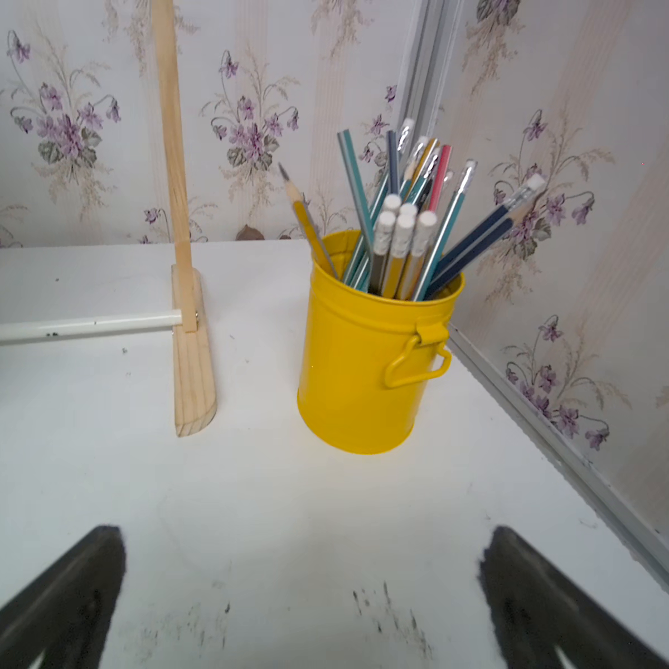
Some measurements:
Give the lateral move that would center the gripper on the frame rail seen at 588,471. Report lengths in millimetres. 255 mm right.
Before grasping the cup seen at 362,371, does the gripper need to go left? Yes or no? No.
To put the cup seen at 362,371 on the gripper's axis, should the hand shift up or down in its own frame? Down.
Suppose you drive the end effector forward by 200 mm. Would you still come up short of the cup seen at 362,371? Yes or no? No.
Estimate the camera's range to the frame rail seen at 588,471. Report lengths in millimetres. 327 mm.
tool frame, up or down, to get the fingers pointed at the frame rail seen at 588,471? Down.
